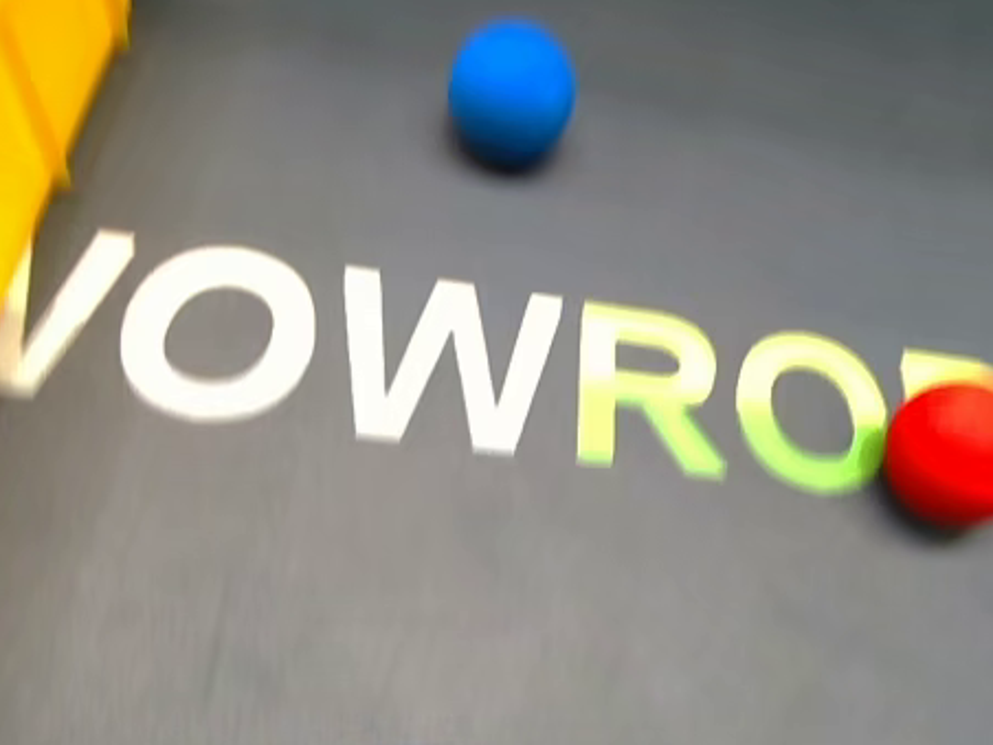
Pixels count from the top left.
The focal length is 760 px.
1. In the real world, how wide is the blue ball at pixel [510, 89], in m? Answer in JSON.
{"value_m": 0.032}
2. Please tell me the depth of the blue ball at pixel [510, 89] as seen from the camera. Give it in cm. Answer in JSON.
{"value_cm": 18.3}
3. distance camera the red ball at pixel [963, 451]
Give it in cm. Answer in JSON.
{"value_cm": 16.7}
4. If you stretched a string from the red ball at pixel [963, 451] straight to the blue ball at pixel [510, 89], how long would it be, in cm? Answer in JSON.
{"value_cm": 13.3}
